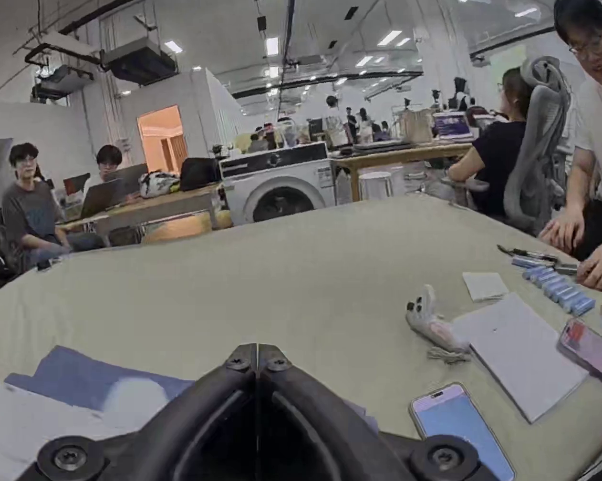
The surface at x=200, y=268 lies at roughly 75.2 centimetres from the camera.
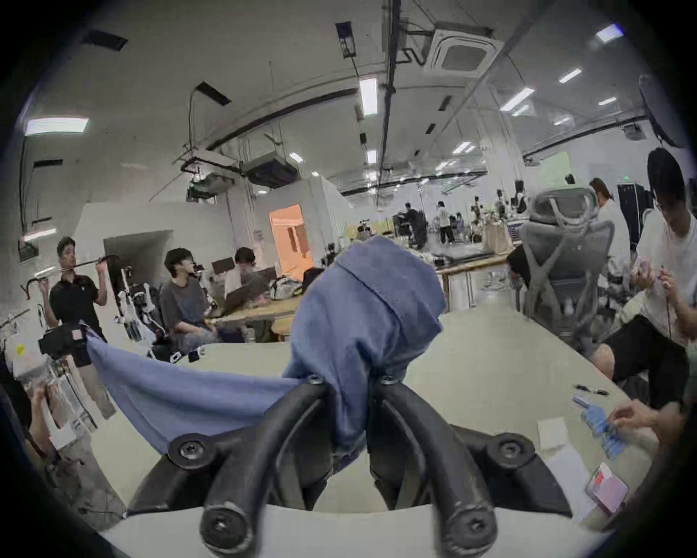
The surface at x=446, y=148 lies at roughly 619.9 centimetres from the camera.
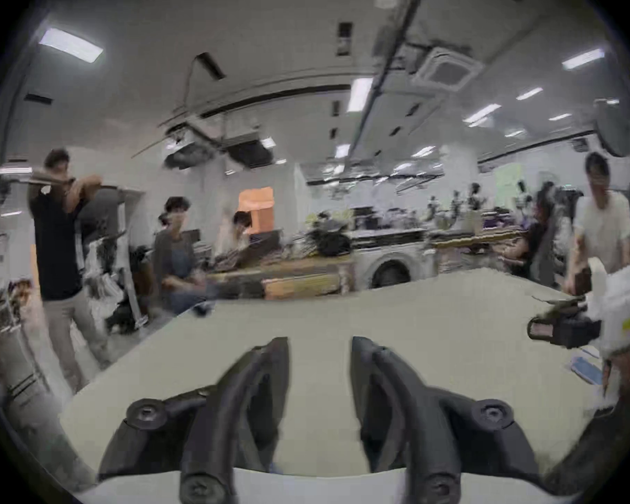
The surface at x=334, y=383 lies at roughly 43.1 centimetres from the camera.
